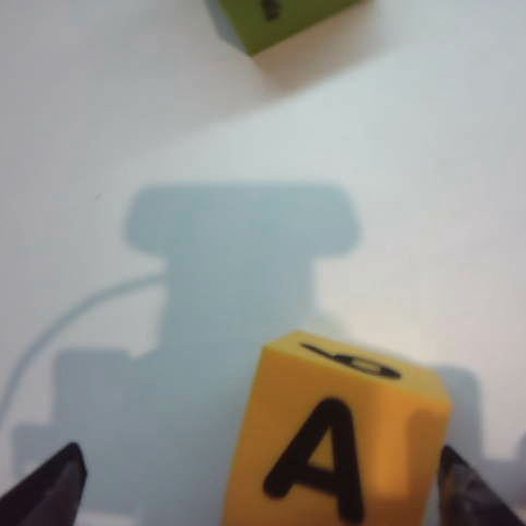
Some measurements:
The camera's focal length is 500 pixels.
Along the approach direction, how far must the gripper still advance to reach the block at x=339, y=446? Report lengths in m. Leave out the unit.
=> 0.023
hmm, the block at x=339, y=446... left of my hand or right?
=> right
